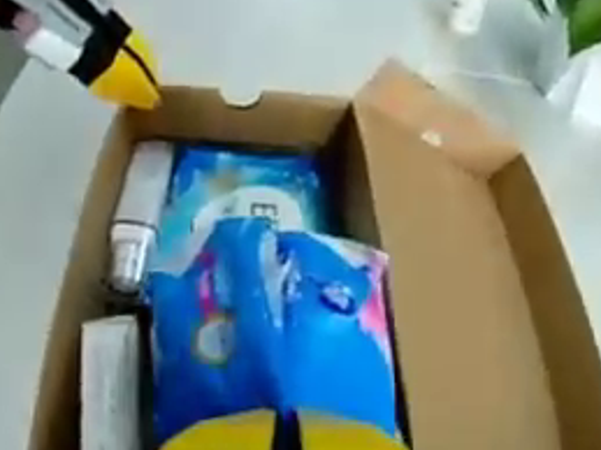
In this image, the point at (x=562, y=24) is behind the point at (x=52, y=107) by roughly 8.4 centimeters.
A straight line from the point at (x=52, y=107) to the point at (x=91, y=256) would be 22.8 centimeters long.
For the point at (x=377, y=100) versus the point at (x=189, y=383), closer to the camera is the point at (x=189, y=383).
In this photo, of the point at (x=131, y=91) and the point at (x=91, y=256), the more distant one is the point at (x=131, y=91).
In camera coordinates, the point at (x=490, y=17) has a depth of 68.2 centimeters.
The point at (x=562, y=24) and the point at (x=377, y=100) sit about 33.7 centimeters from each other.
